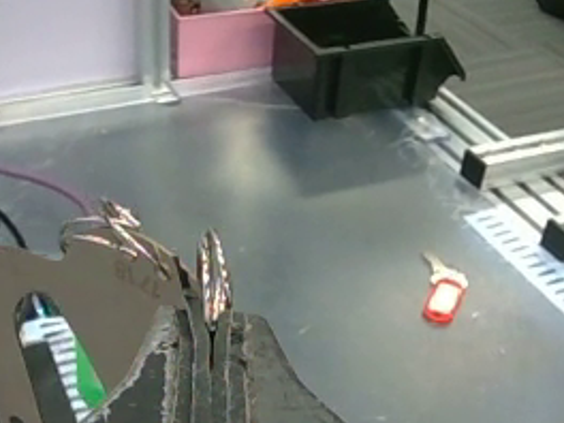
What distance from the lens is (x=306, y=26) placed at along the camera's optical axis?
88.2 cm

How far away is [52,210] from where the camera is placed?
68.8 centimetres

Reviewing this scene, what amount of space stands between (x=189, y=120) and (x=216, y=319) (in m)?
0.711

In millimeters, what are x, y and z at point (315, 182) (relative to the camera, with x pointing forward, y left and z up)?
(753, -29, 26)

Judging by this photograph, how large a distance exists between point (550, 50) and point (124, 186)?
2663 mm

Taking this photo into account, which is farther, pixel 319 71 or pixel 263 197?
pixel 319 71

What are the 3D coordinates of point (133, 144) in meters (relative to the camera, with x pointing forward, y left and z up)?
(0.786, 0.140, 0.063)

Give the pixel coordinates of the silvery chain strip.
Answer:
(212,268)

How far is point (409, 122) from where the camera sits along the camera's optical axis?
86.2 centimetres

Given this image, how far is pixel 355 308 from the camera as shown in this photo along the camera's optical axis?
0.621 meters

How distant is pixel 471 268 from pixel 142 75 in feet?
1.336

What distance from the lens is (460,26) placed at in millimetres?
3222

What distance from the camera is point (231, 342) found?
0.117 metres

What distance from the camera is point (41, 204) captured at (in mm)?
695

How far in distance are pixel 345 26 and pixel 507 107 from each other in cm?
189.1

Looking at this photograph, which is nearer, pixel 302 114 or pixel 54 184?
pixel 54 184

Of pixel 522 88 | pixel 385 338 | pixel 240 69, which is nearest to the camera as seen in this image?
pixel 385 338

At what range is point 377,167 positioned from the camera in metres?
0.782

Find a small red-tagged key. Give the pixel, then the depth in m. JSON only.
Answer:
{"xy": [443, 287], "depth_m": 0.638}
